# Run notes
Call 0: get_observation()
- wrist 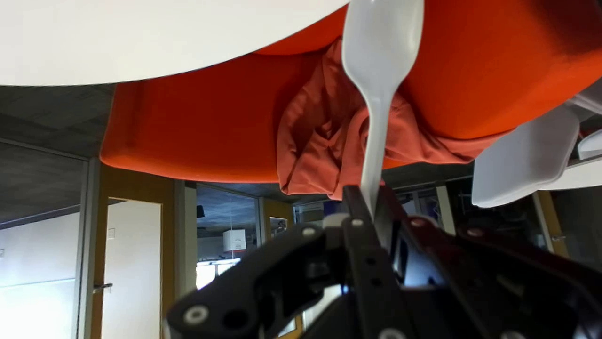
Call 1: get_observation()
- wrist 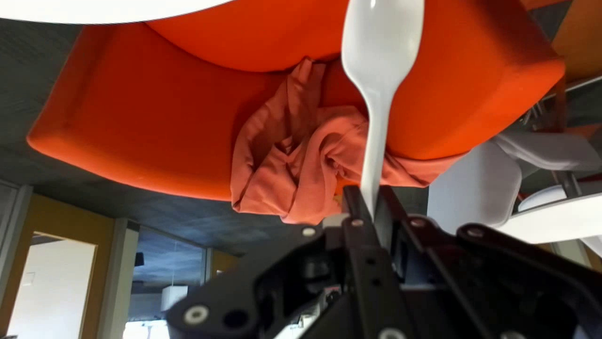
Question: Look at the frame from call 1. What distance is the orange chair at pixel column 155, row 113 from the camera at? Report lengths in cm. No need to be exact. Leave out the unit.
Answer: 79

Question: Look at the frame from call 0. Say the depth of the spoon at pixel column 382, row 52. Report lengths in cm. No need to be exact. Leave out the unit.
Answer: 17

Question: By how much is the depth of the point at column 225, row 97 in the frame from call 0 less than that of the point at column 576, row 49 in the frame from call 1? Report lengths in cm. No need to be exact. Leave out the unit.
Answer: 85

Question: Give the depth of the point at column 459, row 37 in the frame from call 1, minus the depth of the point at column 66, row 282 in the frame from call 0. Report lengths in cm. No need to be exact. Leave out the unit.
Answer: -244

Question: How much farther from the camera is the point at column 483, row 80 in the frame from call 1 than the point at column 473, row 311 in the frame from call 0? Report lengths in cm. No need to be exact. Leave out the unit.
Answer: 53

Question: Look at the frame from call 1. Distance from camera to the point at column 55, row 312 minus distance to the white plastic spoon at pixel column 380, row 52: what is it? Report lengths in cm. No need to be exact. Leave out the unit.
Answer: 278

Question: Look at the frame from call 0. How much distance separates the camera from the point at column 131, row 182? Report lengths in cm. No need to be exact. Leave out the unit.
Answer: 326

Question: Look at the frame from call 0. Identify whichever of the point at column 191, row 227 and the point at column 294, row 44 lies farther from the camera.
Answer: point at column 191, row 227

